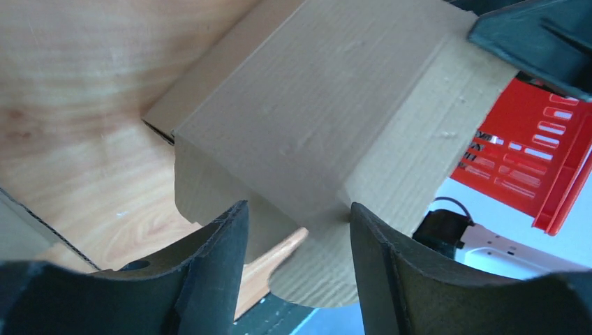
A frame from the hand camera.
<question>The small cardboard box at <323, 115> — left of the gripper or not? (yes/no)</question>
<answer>No</answer>
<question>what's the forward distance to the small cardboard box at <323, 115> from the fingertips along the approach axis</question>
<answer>5 cm</answer>
